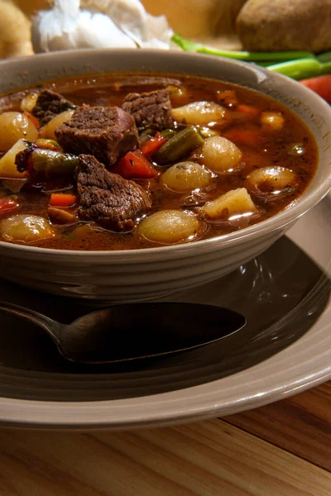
- Judging by the image, how wide do you think the green bean near (179,145) is? (in inches) Tell me briefly.
- 0.3 in, roughly.
- What is the real-world size of the chunk of beef near (99,133) at its longest? (in inches) Tell me briefly.
- close to 1.2 in
- Distance between the green bean near (179,145) and the chunk of beef near (99,133) please
(in inches) Tell me briefly.
- About 1.3 in, straight-line.
